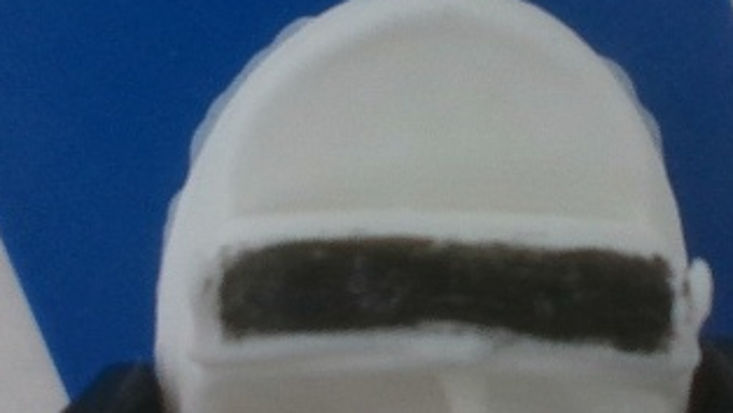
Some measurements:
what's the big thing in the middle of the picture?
it's a white, rounded, helmet-like shape with a dark band across it.
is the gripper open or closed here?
can't tell from this view
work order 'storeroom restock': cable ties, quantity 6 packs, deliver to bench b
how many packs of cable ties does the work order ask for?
it asks for 6 packs of cable ties.
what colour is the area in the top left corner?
blue
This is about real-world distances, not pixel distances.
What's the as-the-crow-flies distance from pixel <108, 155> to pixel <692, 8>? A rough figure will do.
81 millimeters
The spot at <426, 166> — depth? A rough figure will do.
95 millimeters
